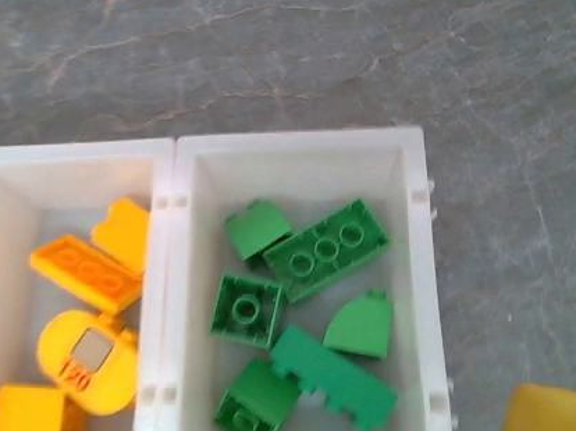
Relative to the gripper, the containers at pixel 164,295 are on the left.
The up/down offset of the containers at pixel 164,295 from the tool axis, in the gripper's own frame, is 2.9 inches down.
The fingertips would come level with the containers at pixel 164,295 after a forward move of 5.4 inches.
